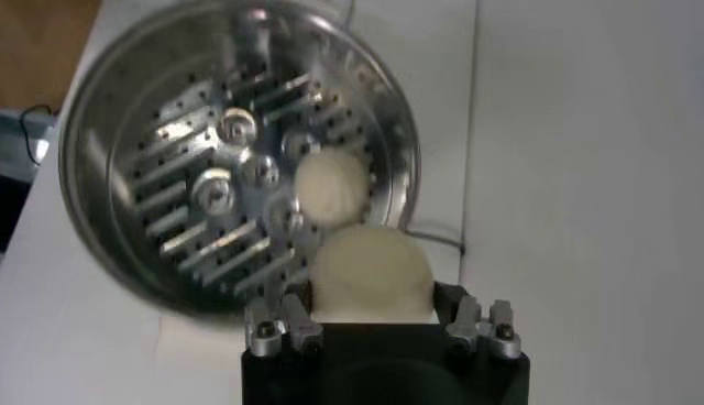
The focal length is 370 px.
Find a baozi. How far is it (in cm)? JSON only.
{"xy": [332, 187], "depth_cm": 35.1}
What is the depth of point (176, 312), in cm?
27.5
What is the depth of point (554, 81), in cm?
68.5
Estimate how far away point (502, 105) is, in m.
0.645
